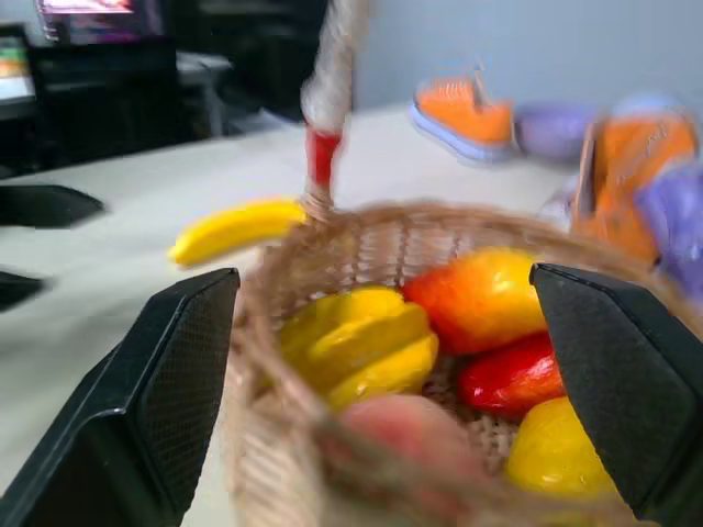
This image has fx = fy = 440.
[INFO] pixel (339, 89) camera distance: 0.181m
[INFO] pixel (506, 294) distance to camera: 0.207m
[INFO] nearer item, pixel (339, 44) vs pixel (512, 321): Pixel (339, 44)
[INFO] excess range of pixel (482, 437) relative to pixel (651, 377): 0.155m
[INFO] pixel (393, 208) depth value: 0.247m
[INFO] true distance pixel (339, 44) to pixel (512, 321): 0.147m
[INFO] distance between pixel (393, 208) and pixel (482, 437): 0.130m
